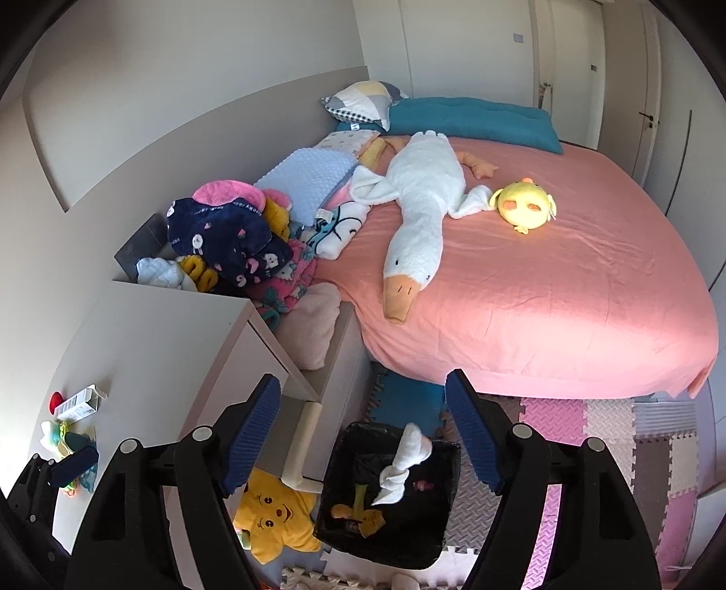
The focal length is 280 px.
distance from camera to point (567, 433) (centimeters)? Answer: About 72.7 centimeters
